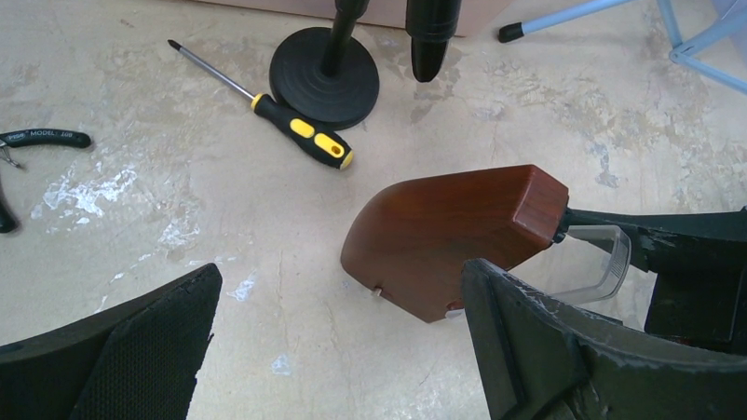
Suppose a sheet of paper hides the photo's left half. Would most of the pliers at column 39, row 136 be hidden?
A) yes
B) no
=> A) yes
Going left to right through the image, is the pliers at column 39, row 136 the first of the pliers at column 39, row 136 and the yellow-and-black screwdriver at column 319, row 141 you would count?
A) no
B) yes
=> B) yes
